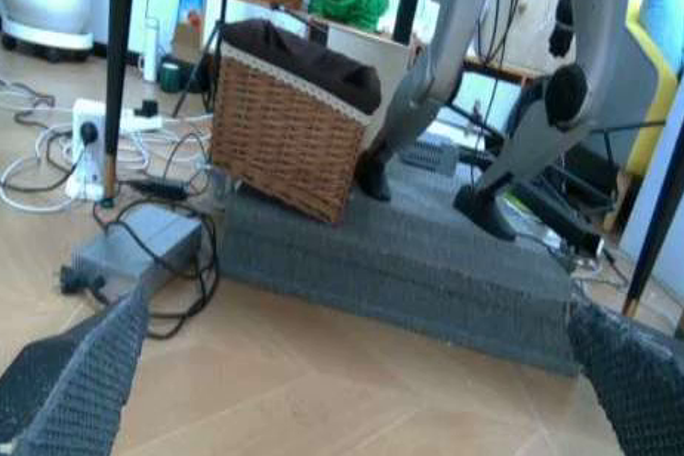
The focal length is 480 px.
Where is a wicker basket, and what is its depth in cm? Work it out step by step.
Pixel: (286, 136)
Edge pixels: (216, 102), (352, 170)
Span in pixels = sqrt((352 - 216)^2 + (170 - 102)^2) = 152 px
Real span ≈ 28.6 cm
Distance = focal length * real span / span in pixels = 480 * 28.6 / 152 = 90.3 cm
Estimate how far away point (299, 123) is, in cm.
92.4
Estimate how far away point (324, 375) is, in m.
0.792
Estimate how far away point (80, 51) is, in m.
2.297
